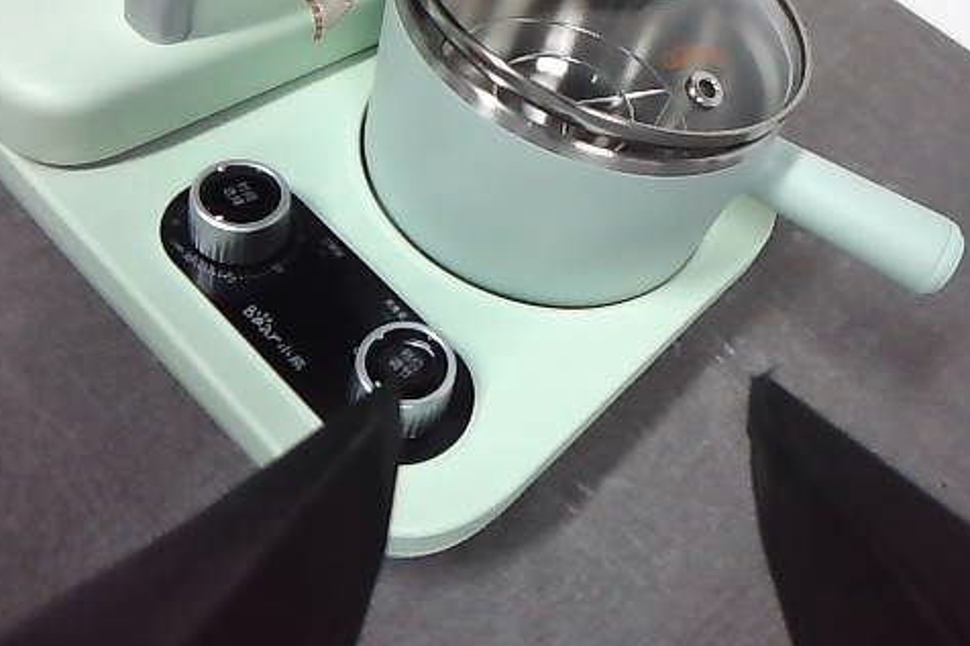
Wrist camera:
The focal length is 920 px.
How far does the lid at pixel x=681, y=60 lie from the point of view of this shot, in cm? 35.6 cm.
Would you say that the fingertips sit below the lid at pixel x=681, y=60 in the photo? Yes.
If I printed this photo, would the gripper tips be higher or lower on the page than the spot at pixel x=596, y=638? Higher.
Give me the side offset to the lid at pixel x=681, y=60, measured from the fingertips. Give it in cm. Right: 4.2 cm.
